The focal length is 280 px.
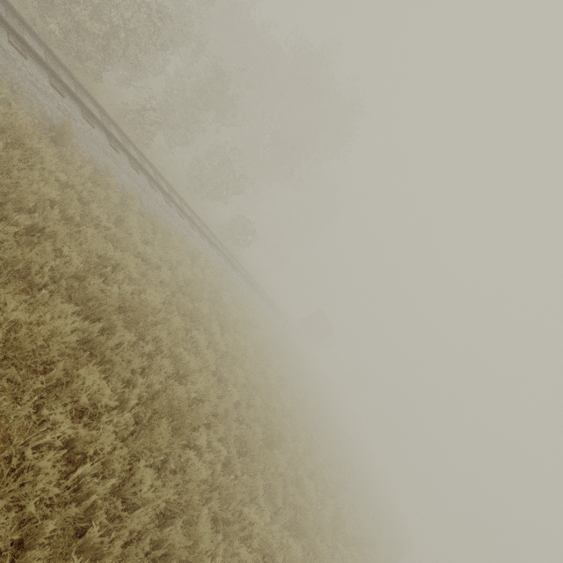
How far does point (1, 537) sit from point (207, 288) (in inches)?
367

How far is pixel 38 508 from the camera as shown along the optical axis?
2799 millimetres

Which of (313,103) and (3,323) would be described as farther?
(313,103)

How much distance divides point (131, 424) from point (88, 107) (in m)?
9.25

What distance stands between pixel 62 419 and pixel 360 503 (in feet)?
60.0

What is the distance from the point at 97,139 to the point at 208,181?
10.6 metres

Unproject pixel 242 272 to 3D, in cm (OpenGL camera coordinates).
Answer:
(-298, 70, -2145)

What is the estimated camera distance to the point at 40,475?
2.67 m

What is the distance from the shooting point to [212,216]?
25688 mm

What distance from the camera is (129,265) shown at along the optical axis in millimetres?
6398

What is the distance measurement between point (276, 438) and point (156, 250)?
23.6ft

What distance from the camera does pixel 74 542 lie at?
3088 mm

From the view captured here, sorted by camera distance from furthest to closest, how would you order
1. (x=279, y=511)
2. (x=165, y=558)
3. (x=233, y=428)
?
1. (x=279, y=511)
2. (x=233, y=428)
3. (x=165, y=558)

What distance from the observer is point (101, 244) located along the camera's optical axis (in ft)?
20.6

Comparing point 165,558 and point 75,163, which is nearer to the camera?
point 165,558

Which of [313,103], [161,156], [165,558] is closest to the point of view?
[165,558]

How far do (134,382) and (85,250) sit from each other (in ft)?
8.47

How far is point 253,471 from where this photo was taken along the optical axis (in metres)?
6.70

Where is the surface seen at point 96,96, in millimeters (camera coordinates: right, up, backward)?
(-7580, 7580, -11523)

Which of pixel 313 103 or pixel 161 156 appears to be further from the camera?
pixel 313 103
